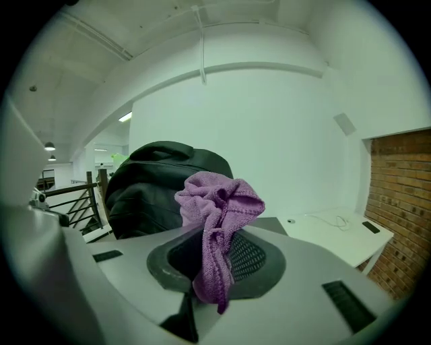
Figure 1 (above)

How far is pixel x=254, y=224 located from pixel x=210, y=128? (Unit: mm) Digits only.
831
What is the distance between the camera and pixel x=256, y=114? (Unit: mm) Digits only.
727
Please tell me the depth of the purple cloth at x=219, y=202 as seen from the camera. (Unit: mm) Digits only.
99
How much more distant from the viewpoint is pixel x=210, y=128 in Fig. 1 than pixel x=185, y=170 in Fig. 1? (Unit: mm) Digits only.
653
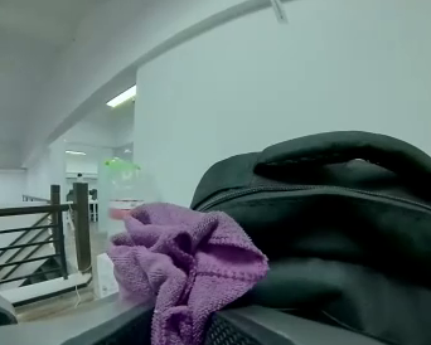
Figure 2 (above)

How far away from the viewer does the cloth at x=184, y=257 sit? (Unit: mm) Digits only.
93
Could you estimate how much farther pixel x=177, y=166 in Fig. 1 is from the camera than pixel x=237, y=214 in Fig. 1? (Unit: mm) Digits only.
65
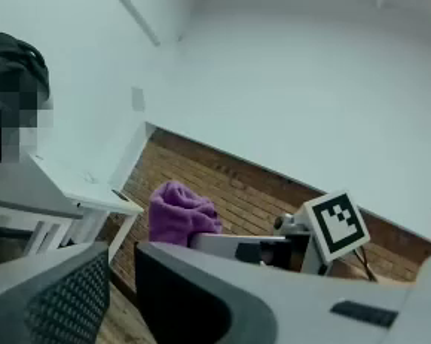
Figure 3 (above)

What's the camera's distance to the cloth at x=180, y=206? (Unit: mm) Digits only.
266
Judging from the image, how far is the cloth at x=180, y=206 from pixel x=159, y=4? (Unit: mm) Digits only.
2054
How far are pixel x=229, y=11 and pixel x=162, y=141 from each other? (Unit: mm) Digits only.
1469
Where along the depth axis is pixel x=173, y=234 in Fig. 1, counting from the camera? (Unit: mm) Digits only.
73
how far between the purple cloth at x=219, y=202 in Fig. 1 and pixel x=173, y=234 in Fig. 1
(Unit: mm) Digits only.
50
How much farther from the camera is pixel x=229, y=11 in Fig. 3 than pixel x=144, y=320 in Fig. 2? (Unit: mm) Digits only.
1930
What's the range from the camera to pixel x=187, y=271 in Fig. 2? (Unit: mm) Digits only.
91
